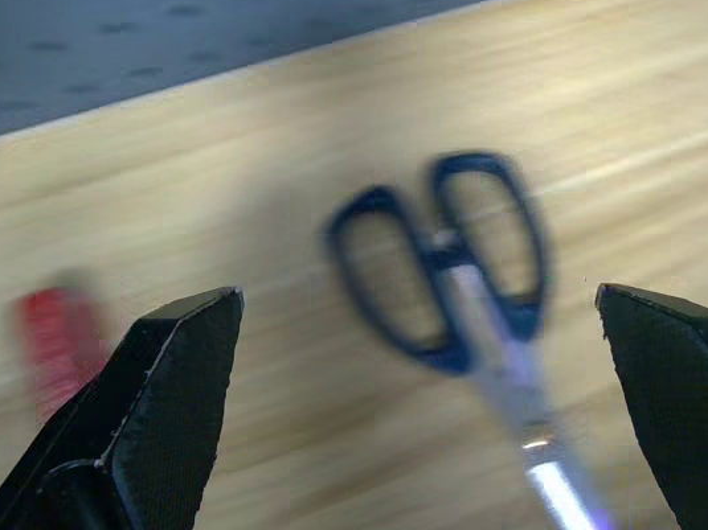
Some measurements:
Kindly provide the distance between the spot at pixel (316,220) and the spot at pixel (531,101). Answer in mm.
Approximately 107 millimetres.

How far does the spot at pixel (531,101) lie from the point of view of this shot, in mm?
Around 221 millimetres.

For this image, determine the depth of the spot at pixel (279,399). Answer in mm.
181 millimetres or so.

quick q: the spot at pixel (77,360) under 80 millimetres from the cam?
no

